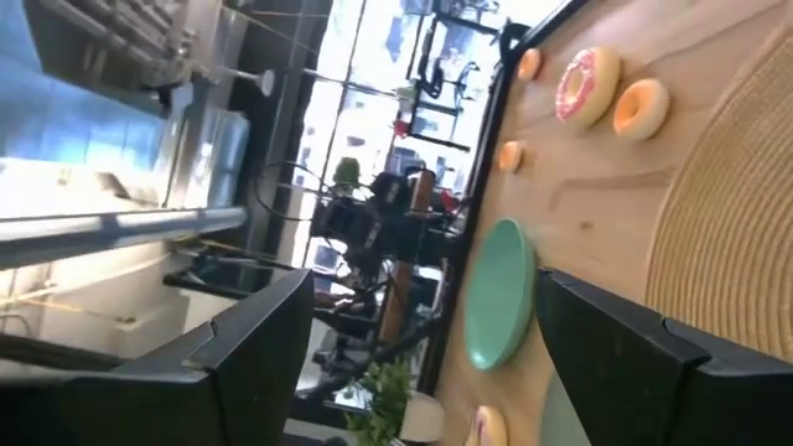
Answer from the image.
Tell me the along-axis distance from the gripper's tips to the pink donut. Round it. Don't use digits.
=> thirty-five centimetres
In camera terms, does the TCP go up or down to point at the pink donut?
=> up
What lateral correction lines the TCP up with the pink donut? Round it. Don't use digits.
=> eighteen centimetres right
